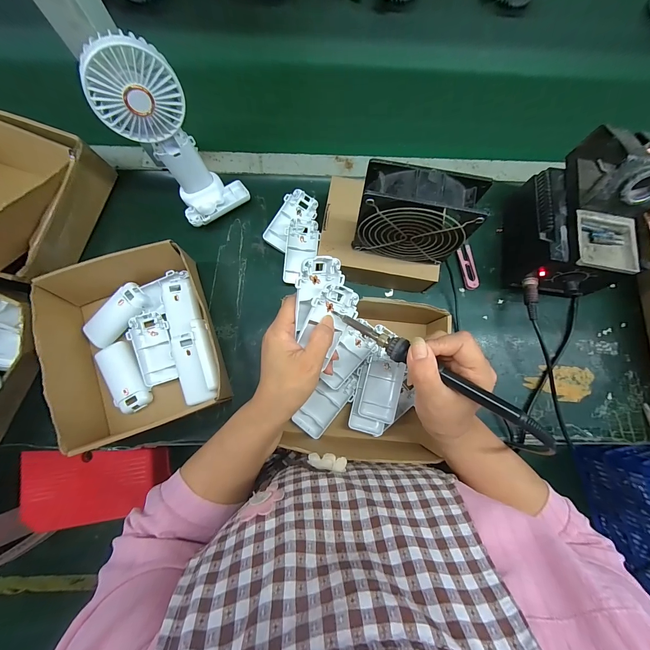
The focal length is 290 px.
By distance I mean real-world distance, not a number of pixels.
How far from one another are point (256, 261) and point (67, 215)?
244 mm

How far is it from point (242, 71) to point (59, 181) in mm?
472

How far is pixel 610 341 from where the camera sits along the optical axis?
0.425 m

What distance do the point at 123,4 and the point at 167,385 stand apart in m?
0.663

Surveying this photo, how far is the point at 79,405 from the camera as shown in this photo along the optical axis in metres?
0.360

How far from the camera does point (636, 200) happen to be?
1.038 ft

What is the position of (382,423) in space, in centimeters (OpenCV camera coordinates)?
(7.3, 12.7, 37.1)

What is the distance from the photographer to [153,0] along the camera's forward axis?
0.518m

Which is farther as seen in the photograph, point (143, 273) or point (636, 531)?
point (636, 531)

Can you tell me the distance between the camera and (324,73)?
666mm

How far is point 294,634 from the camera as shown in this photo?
16.4 centimetres

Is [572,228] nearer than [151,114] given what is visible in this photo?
No

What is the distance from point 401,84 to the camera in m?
0.673

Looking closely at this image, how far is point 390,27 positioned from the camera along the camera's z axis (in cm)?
59.7

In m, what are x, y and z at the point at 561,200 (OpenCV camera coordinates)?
(0.301, -0.160, 0.369)

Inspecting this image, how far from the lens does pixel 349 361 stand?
0.379m

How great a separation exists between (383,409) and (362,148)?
0.715 meters

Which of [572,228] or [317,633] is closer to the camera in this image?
[317,633]

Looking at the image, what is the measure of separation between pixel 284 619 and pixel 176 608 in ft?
0.230

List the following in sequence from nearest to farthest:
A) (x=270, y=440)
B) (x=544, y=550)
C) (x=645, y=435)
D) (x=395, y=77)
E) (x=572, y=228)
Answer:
(x=544, y=550) < (x=270, y=440) < (x=572, y=228) < (x=645, y=435) < (x=395, y=77)

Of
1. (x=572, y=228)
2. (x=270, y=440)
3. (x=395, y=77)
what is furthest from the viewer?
(x=395, y=77)

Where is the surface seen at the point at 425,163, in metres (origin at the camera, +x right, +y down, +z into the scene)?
(0.159, -0.256, 0.459)

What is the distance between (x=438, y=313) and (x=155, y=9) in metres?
0.734
